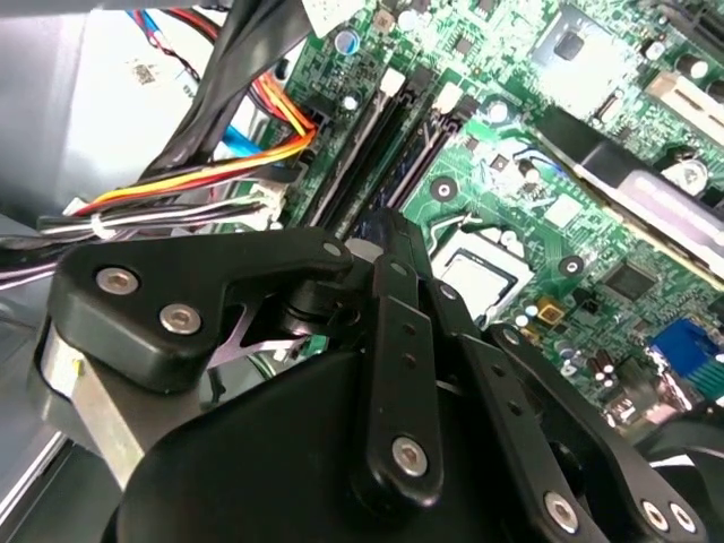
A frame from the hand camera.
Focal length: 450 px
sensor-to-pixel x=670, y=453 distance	19.8 centimeters
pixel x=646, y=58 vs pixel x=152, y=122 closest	pixel x=646, y=58
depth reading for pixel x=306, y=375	7.8 centimeters
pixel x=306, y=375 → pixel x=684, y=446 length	19.6 centimeters
